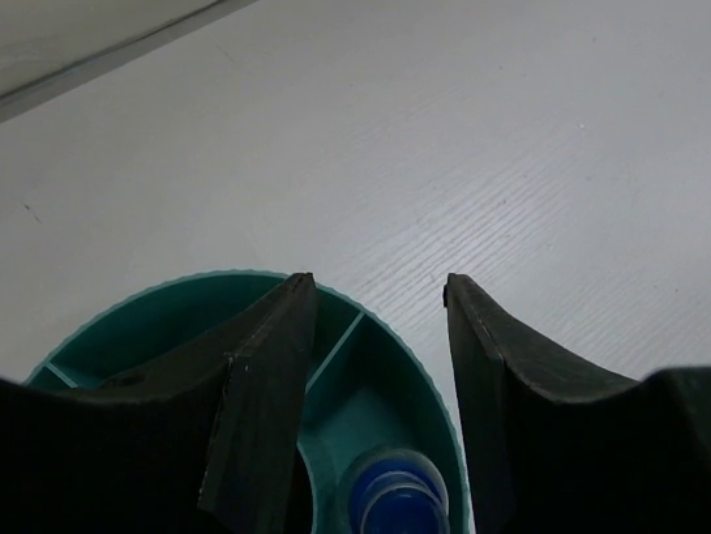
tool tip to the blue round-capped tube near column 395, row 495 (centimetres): 6
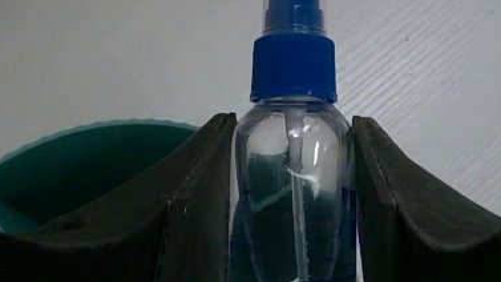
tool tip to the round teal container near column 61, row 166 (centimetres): 9
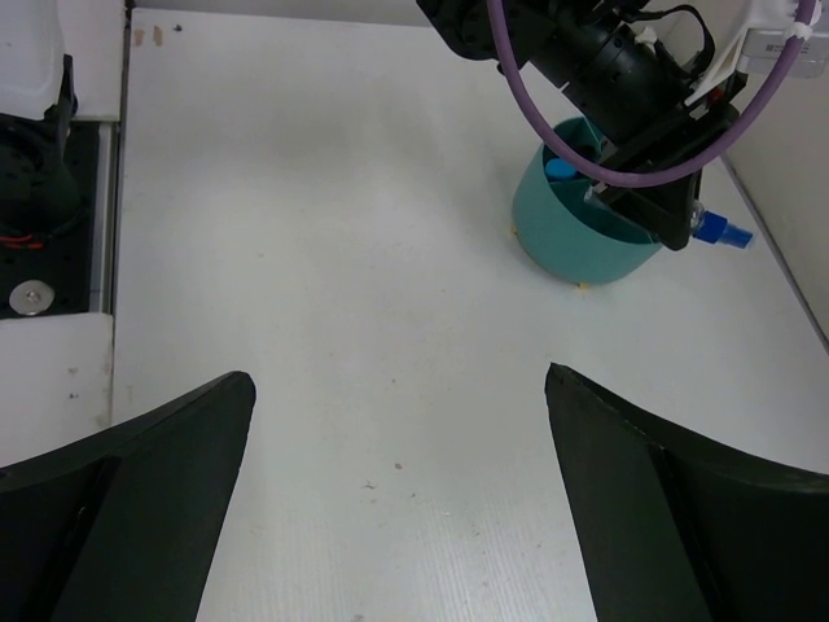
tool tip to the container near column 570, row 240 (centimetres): 34
